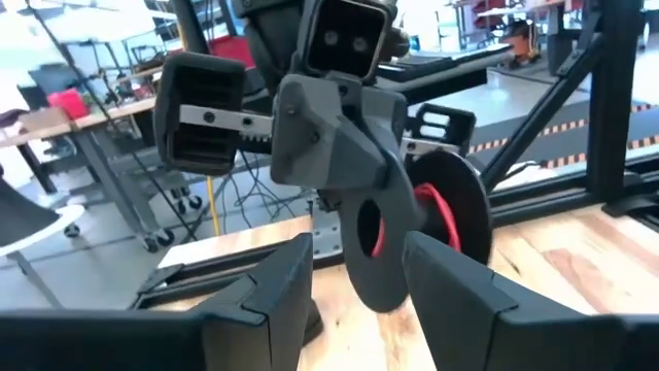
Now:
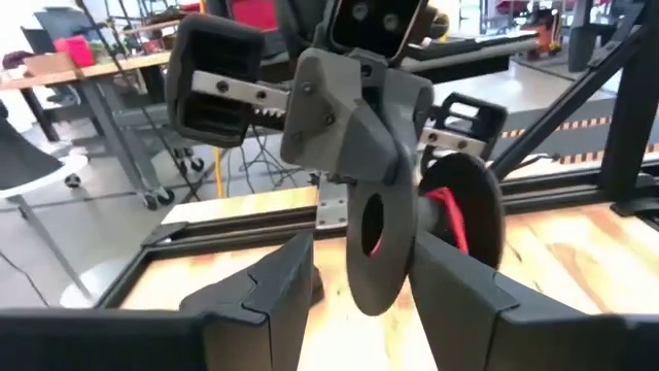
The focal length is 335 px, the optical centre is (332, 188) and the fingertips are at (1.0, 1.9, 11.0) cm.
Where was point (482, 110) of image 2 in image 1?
[452, 118]
